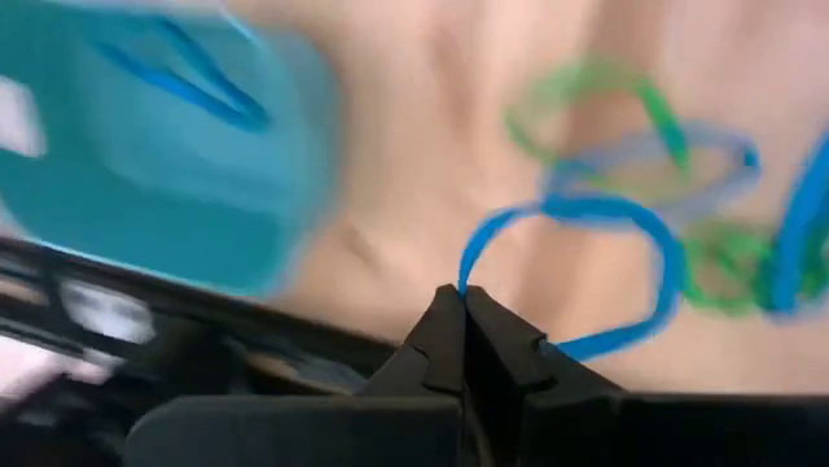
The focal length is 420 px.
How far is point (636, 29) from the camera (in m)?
0.147
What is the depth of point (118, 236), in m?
0.198
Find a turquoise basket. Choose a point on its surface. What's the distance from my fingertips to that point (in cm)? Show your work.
Where the fingertips would meet: at (456, 310), depth ~ 11.0 cm
Turquoise basket: at (179, 196), depth ~ 22.1 cm
Ahead = object depth - fingertip depth = 22.1 - 11.0 = 11.1 cm
Right of the fingertips ~ -13.7 cm
Down from the fingertips ~ -4.1 cm
Straight-line distance = sqrt(ahead**2 + right**2 + down**2) = sqrt(11.1**2 + (-13.7)**2 + (-4.1)**2) = 18.1 cm
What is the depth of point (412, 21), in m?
0.164
